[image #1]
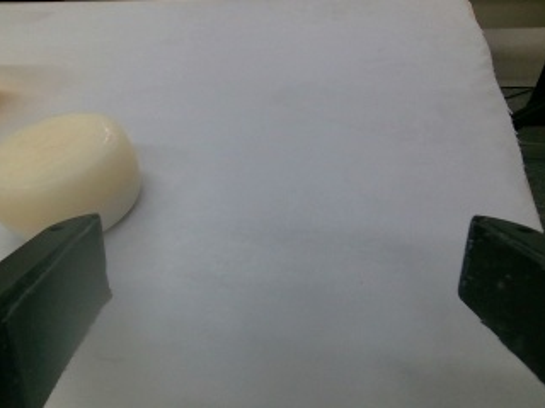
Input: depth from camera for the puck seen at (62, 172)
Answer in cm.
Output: 14.5
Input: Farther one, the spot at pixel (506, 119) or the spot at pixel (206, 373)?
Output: spot at pixel (506, 119)
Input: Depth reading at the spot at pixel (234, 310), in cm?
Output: 13.8
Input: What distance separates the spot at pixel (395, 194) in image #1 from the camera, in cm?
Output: 17.7
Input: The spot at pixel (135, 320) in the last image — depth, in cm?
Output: 13.7
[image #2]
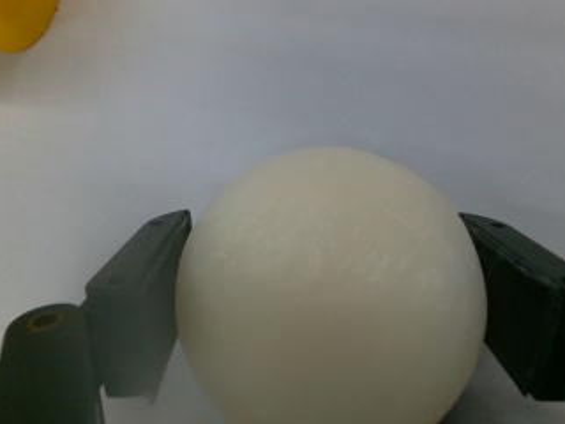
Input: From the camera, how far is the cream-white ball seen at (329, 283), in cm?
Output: 7.0
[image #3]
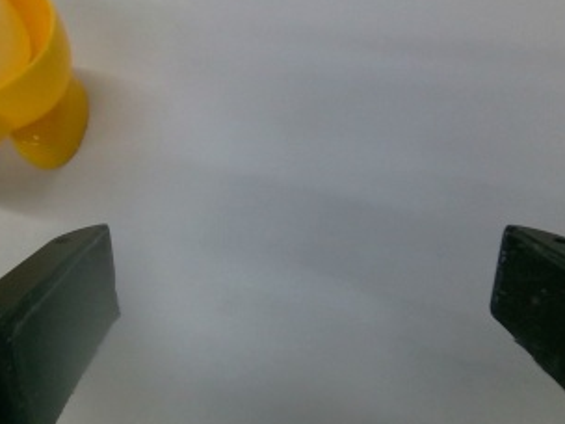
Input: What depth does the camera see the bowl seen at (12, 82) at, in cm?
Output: 12.9
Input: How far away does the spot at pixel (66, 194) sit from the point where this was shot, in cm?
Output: 17.4
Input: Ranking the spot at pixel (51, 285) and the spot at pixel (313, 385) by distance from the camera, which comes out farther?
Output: spot at pixel (313, 385)
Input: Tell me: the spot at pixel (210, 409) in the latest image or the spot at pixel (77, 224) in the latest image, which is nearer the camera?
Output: spot at pixel (210, 409) in the latest image
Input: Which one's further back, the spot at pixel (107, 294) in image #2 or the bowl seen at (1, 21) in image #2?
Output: bowl seen at (1, 21) in image #2
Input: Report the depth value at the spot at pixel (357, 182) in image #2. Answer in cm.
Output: 7.8
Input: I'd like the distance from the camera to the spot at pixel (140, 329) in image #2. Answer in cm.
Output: 6.7
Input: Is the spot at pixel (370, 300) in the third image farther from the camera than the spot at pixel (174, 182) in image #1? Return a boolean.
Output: False
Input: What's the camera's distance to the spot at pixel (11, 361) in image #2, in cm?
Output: 5.5
